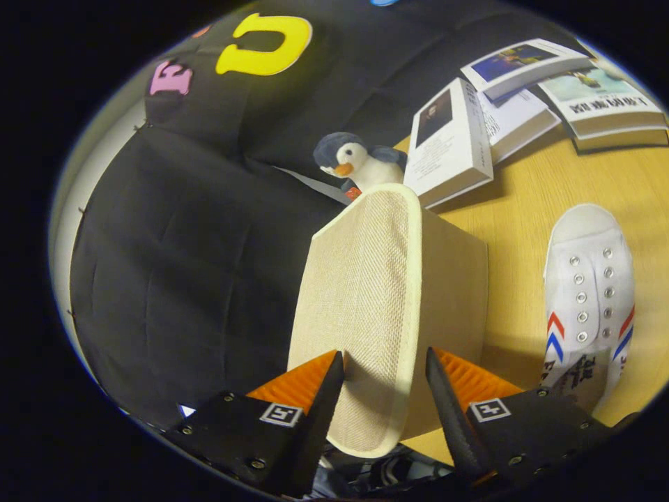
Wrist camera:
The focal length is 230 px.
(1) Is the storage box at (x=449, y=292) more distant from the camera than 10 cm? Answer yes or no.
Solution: Yes
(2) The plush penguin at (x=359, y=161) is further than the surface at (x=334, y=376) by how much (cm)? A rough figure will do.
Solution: 28
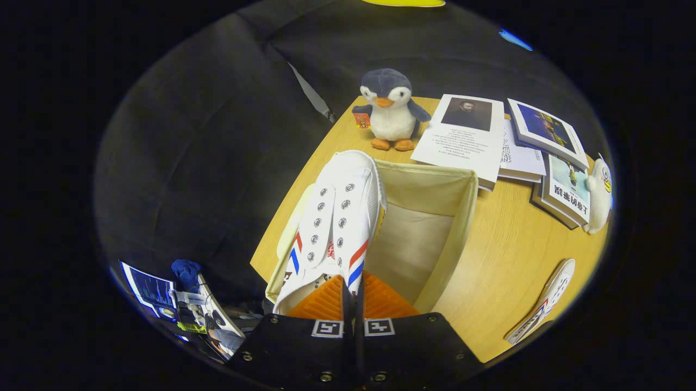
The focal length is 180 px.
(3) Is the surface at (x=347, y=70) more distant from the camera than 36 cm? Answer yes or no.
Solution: Yes
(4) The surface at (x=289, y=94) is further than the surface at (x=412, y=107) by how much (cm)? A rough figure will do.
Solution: 39
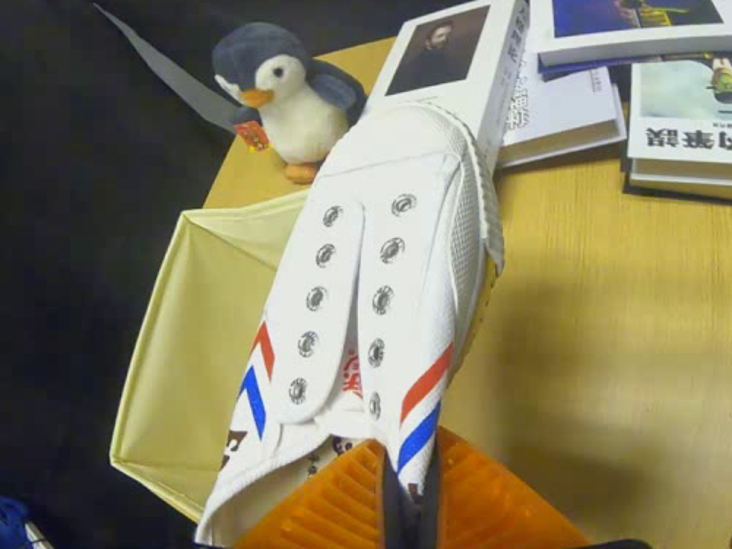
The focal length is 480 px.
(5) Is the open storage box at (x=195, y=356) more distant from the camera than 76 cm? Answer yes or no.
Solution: No
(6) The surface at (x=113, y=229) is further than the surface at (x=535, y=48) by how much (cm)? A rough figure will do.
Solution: 62
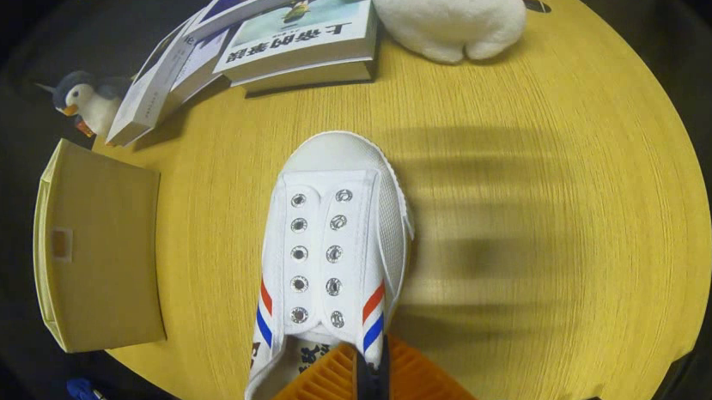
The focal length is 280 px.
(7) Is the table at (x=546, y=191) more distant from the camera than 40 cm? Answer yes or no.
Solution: No
